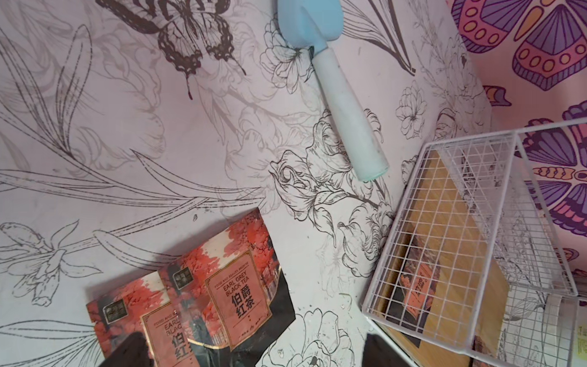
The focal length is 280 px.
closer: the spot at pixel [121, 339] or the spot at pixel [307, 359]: spot at pixel [121, 339]
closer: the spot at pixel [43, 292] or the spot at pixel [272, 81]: spot at pixel [43, 292]
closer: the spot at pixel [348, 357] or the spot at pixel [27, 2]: spot at pixel [27, 2]
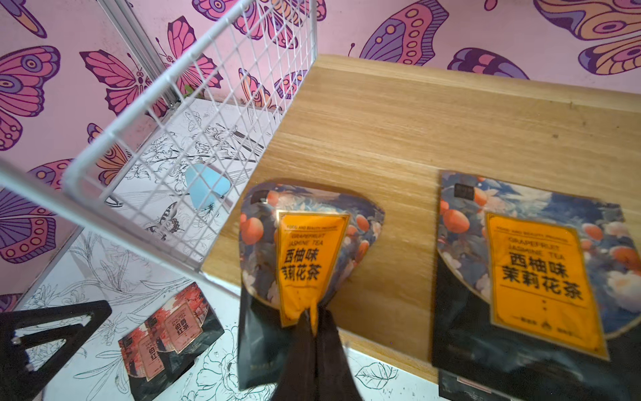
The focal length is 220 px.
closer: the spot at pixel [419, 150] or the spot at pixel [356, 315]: spot at pixel [356, 315]
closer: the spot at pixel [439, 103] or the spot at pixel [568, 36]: spot at pixel [439, 103]
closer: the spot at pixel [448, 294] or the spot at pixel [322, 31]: spot at pixel [448, 294]
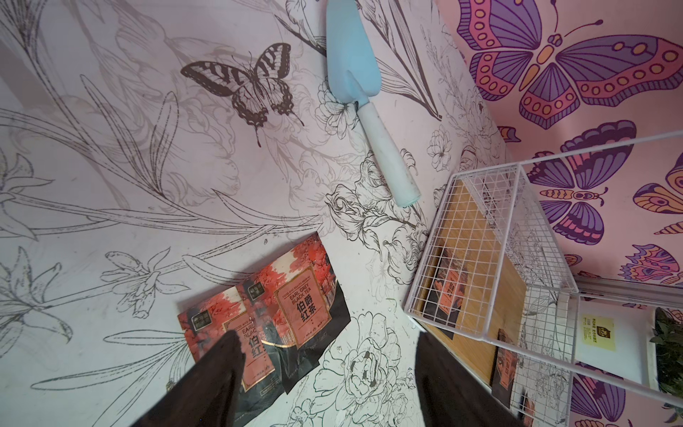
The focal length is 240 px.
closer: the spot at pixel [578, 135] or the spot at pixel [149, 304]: spot at pixel [149, 304]
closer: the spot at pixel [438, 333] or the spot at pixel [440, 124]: spot at pixel [438, 333]
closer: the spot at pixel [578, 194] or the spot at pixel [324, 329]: spot at pixel [324, 329]
